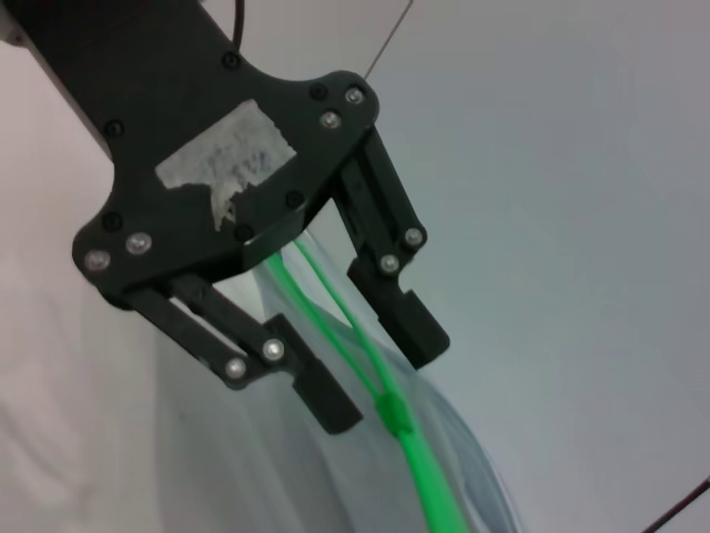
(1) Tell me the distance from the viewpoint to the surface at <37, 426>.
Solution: 12.0 in.
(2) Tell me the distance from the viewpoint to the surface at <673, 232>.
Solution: 16.6 in.
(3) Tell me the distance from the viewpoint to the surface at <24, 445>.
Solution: 11.6 in.
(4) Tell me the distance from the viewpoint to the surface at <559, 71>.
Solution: 18.7 in.
